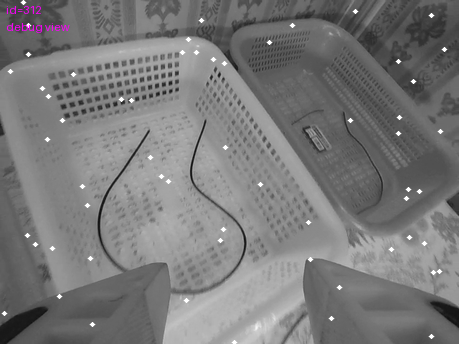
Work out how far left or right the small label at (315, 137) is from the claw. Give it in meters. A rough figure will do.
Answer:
right by 0.14
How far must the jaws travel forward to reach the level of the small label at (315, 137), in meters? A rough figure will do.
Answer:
0.41
